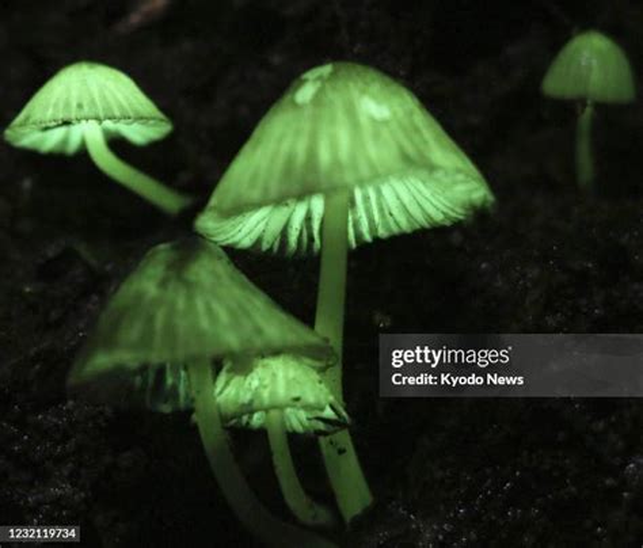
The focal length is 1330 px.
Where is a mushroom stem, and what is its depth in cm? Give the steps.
Pixel: (334, 334)
Opposite edges: (331, 193), (347, 521)
Apparent size = √((347 − 331)² + (521 − 193)²) = 328 px
Physical size ≈ 2.3 cm
Depth = focal length × physical size / apparent size = 1330 × 2.3 / 328 = 9.3 cm
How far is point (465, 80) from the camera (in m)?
0.122
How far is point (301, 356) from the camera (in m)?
0.086
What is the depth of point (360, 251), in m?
0.107
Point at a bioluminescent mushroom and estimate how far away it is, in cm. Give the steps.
Pixel: (342, 197)
Opposite edges: (342, 514), (350, 63)
Apparent size = √((350 − 342)² + (514 − 63)²) = 451 px
Physical size ≈ 2.9 cm
Depth = focal length × physical size / apparent size = 1330 × 2.9 / 451 = 8.6 cm
